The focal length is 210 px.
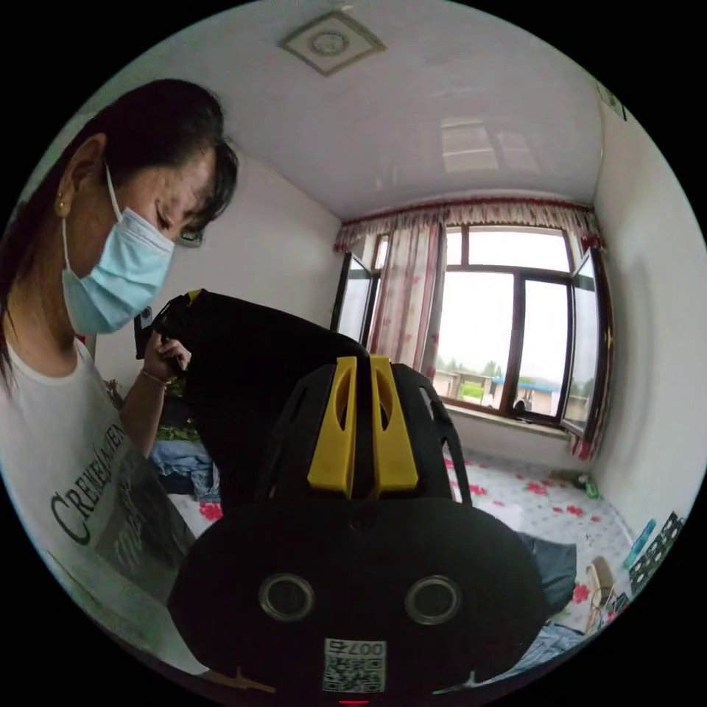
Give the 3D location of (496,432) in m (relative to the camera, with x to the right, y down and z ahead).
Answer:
(1.218, 0.606, 1.423)

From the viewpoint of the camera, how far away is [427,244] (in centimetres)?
186.6

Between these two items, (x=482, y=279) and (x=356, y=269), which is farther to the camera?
(x=356, y=269)

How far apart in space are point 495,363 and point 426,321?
2.531 ft

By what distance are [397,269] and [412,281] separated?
0.852 feet

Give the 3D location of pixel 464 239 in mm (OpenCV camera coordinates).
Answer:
(1217, -1289, 1803)

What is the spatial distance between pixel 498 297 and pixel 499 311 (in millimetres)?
140

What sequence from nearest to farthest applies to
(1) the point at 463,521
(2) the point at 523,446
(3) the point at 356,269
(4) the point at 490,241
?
(1) the point at 463,521 → (2) the point at 523,446 → (4) the point at 490,241 → (3) the point at 356,269

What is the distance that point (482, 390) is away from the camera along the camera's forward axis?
1.708m

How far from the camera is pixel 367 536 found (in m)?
0.040

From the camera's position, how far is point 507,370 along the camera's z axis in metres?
1.581

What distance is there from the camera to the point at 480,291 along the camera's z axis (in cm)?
174.3

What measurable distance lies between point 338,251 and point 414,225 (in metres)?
1.006

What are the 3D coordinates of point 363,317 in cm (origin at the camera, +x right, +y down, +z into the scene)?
(16.1, -54.7, 258.3)

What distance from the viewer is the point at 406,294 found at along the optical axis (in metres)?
2.028

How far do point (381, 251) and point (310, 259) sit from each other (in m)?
0.927

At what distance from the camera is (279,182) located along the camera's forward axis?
68.30 inches

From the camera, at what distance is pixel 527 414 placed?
4.573 ft

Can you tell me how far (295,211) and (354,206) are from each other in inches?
29.39

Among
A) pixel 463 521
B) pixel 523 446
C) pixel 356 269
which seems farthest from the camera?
pixel 356 269

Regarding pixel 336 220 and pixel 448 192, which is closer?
pixel 448 192

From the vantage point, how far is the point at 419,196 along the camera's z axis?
5.898ft
